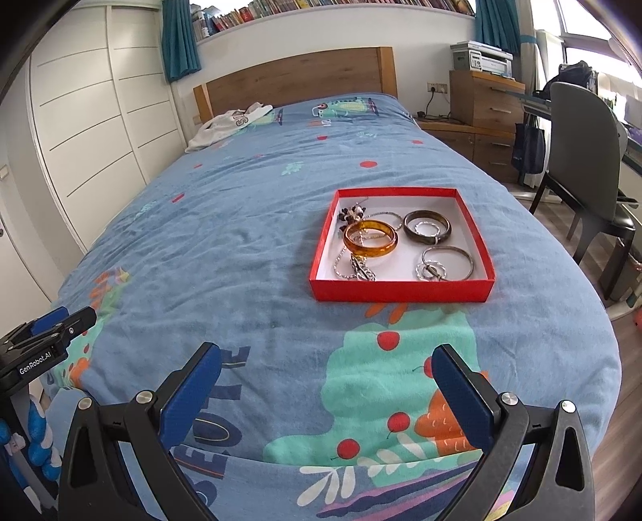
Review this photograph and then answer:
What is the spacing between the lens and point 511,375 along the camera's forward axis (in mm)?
166

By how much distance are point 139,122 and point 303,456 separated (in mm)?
2036

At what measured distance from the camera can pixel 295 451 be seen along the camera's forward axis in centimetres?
17.5

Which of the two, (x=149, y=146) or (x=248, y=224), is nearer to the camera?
(x=248, y=224)

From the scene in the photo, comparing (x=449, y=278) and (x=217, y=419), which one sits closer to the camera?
(x=217, y=419)

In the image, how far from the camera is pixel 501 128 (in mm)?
1188

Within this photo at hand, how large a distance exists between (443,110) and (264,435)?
219.9 centimetres

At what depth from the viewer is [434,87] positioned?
137.2 cm

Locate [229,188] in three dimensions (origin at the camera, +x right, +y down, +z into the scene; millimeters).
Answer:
(-247, -216, 570)

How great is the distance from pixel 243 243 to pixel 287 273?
0.118 m

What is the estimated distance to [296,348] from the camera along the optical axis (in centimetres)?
24.0

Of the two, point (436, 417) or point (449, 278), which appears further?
point (449, 278)

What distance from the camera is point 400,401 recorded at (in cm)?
18.4

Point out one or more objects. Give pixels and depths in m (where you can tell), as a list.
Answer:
- blue bedspread (249, 225): 0.420 m
- red tray (401, 289): 0.248 m
- headboard (297, 82): 1.409 m
- amber bangle (371, 239)

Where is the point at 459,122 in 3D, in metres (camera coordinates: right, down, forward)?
(0.949, -1.080, 1.340)

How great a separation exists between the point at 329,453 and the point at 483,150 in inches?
75.25

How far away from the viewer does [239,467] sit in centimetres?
16.3

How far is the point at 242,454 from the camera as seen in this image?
0.579 feet
